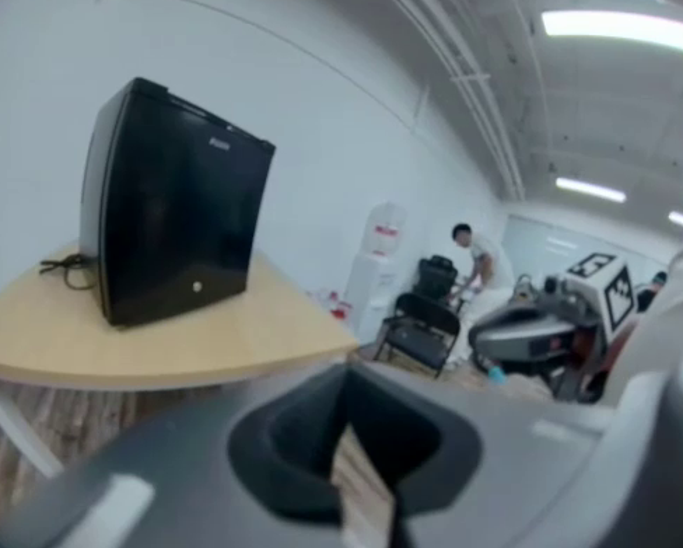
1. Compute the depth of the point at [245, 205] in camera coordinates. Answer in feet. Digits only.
1.8
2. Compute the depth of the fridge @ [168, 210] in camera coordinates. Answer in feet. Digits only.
1.1
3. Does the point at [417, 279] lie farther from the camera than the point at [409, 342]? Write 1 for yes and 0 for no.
1
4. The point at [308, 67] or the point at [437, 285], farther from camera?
point at [437, 285]
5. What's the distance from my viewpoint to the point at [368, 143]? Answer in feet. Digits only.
5.0
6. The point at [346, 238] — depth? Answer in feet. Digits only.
5.7
